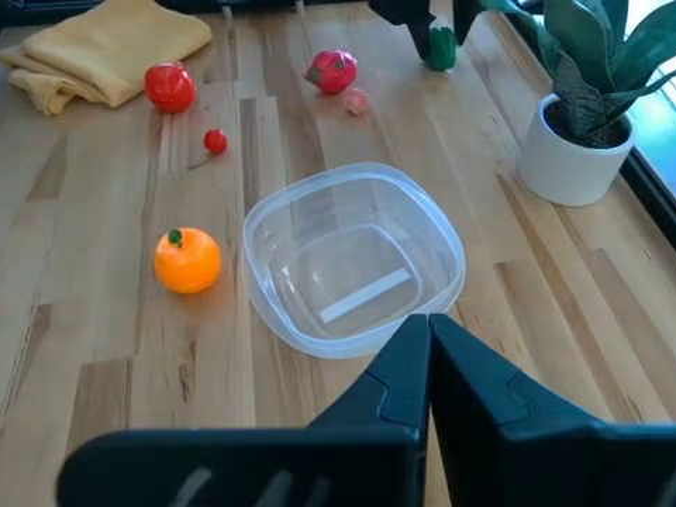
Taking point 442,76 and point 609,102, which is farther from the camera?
point 442,76

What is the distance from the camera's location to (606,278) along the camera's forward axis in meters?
0.404

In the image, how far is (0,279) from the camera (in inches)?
17.03

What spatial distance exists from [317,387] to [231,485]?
33.4cm

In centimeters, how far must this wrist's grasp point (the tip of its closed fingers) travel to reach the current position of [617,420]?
31.4

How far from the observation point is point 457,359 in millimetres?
78

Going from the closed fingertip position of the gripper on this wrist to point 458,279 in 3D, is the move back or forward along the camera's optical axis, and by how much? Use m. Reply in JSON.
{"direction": "forward", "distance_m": 0.292}

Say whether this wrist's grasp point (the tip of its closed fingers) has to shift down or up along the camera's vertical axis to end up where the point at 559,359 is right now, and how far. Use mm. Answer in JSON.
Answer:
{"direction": "down", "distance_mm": 69}

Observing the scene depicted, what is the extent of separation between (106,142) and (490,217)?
1.410ft

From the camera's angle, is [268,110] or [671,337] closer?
[671,337]

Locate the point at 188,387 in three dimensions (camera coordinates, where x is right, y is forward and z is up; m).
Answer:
(-0.115, 0.366, -0.104)

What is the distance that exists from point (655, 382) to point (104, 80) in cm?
64.8

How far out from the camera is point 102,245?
1.479 feet

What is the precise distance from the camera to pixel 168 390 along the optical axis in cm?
36.5

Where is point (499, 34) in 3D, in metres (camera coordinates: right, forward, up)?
(0.238, 0.649, 0.323)

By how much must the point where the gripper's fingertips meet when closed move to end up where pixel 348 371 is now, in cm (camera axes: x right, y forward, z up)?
(-1.2, 26.0, -7.5)

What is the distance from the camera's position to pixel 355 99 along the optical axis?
21.16 inches

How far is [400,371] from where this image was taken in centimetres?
7.4

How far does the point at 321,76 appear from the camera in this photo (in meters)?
0.550

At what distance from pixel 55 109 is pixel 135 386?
0.373 m

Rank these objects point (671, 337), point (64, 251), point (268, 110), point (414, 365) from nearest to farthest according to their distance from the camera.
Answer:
point (414, 365)
point (671, 337)
point (64, 251)
point (268, 110)

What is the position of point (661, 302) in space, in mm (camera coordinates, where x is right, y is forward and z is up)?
(296, 387, -44)

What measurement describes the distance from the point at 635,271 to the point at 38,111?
678 millimetres

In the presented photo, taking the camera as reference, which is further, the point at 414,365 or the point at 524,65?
the point at 524,65

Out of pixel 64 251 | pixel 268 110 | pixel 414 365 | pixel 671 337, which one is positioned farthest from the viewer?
pixel 268 110

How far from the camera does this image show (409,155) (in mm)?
507

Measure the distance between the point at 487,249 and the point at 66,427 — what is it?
1.230 ft
